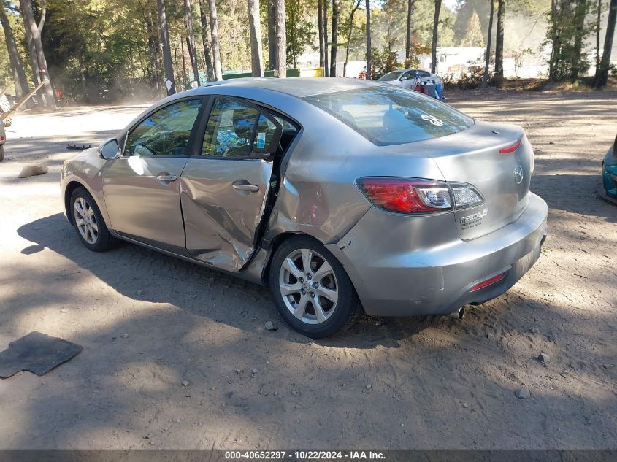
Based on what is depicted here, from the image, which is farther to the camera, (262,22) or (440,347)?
(262,22)

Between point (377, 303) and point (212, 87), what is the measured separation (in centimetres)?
224

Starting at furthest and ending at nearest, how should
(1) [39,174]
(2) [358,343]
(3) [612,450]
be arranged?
(1) [39,174] → (2) [358,343] → (3) [612,450]

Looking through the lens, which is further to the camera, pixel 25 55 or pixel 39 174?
pixel 25 55

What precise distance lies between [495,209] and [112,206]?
3353mm

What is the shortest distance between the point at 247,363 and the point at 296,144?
1.47 meters

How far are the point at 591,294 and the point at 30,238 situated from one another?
18.7 feet

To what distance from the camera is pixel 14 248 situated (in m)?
5.64

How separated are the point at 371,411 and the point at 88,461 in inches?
57.4

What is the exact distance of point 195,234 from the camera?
4082 mm

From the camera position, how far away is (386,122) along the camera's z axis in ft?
11.8

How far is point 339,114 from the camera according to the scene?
11.7 feet

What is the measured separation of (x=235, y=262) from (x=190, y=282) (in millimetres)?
912

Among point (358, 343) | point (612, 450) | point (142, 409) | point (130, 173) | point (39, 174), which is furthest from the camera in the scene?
point (39, 174)

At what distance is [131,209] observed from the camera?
457 cm

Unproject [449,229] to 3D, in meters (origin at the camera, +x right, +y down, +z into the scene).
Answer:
(0.81, -0.01, 2.99)

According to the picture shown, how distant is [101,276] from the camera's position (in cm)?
481

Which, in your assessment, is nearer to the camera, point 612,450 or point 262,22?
point 612,450

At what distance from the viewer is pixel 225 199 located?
3.75m

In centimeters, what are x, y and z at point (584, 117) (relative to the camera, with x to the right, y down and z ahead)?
(768, -317, 1450)

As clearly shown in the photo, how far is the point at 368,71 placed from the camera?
30891 millimetres

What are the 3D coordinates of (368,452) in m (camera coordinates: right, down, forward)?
(0.29, 1.09, 2.56)

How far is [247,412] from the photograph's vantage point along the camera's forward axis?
2875 mm
